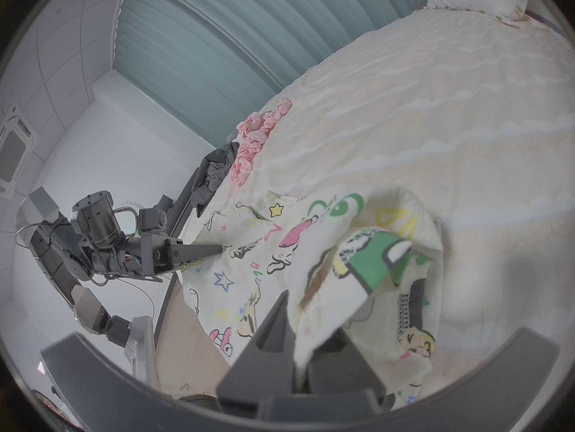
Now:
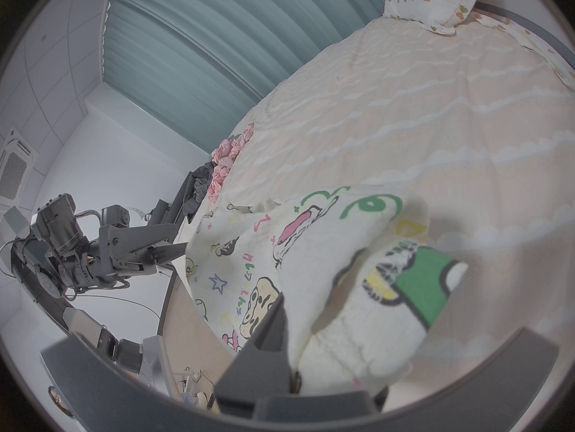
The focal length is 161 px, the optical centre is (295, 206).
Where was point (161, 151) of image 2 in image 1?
[169, 144]
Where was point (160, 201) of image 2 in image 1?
[163, 197]
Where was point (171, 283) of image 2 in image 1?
[171, 285]
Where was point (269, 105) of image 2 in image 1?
[305, 83]
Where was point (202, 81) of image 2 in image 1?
[219, 67]
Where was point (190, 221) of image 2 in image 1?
[199, 214]
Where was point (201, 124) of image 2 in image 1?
[214, 116]
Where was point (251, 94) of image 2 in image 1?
[273, 83]
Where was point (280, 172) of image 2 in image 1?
[408, 109]
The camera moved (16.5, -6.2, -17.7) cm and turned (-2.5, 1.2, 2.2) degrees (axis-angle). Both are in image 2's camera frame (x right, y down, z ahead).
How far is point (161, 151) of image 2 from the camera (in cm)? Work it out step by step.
Same point in image 1: (169, 144)
Lens distortion: too large to triangulate
Depth by eye ≈ 198.1 cm
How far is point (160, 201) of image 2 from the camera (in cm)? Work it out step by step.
Same point in image 1: (163, 197)
Lens distortion: too large to triangulate
Depth by eye ≈ 202.6 cm
